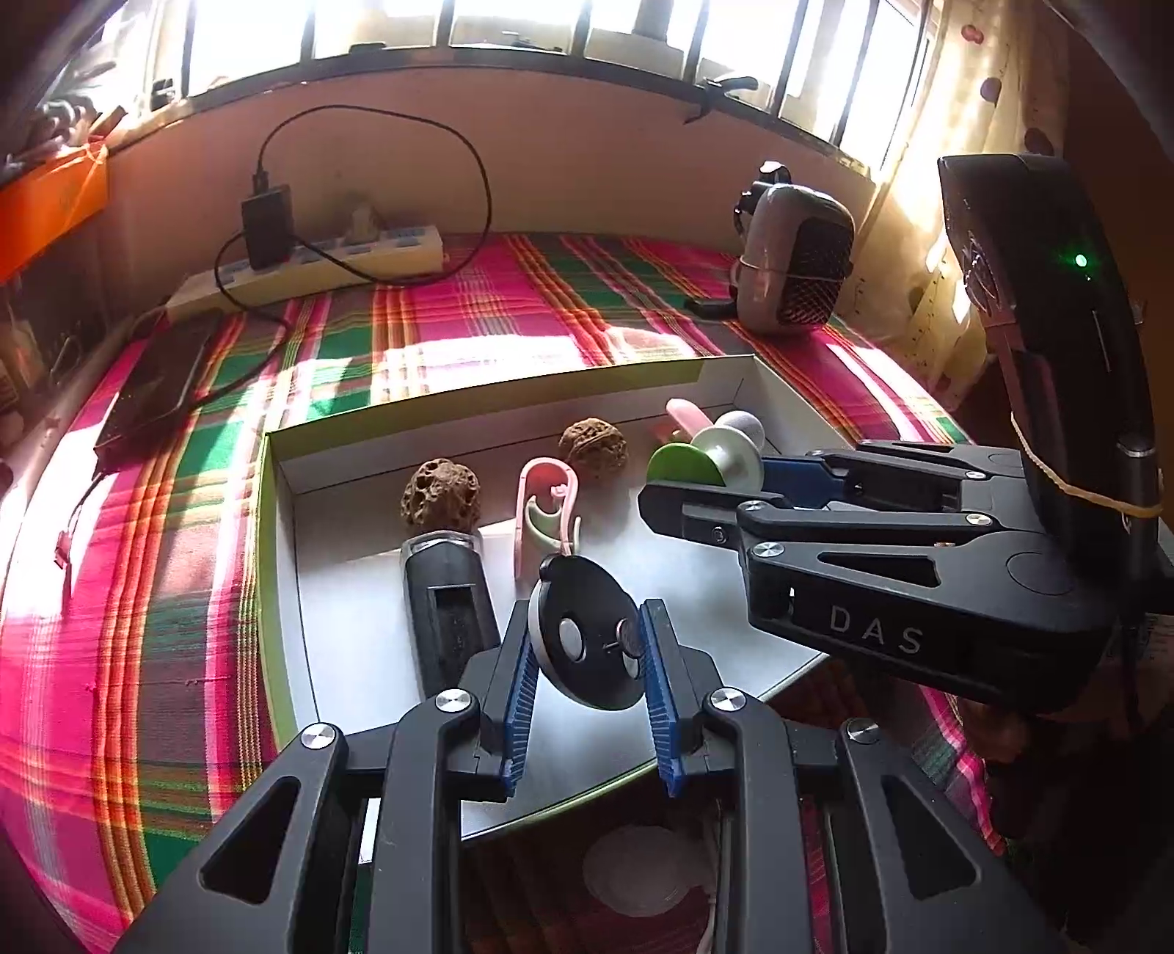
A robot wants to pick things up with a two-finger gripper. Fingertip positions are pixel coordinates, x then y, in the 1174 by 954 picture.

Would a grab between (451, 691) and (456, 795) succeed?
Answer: No

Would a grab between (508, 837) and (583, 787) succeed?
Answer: No

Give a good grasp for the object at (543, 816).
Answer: [[528, 773], [566, 852]]

